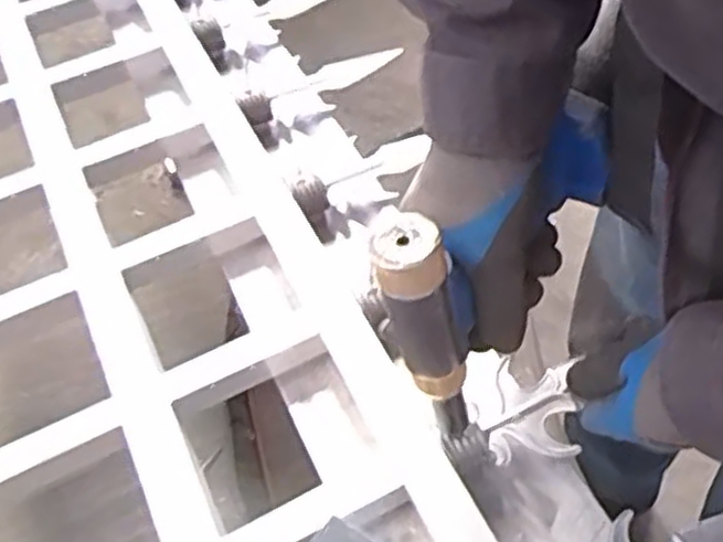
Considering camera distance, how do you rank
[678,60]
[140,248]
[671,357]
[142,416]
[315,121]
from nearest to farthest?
[678,60] < [671,357] < [142,416] < [140,248] < [315,121]

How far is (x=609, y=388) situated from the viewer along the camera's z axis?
0.50 meters

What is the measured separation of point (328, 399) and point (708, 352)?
0.27m

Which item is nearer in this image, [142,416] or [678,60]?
[678,60]

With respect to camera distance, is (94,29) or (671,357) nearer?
(671,357)

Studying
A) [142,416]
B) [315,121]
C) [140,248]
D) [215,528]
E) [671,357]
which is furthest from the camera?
[315,121]

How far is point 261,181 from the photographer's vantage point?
30.45 inches

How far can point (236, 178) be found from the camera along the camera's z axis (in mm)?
772

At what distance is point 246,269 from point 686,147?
1.287 feet

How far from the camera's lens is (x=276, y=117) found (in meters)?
0.80

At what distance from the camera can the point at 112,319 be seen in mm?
639

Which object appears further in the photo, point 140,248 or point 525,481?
point 140,248

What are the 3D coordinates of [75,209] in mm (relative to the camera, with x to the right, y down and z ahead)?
(-234, -50, 737)

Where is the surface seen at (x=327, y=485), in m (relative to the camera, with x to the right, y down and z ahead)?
(-0.020, 0.137, 0.537)

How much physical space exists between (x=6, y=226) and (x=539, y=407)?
18.35 inches

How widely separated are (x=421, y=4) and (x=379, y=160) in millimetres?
298

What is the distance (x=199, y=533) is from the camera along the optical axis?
0.52m

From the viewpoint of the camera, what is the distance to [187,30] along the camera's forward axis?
2.912ft

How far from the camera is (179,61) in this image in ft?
2.78

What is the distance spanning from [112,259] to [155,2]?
0.36m

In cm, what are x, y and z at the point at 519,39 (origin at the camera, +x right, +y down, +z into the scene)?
(7.3, -10.6, 38.2)

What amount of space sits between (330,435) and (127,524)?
80.6 centimetres

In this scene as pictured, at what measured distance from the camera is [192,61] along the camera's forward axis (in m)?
0.85
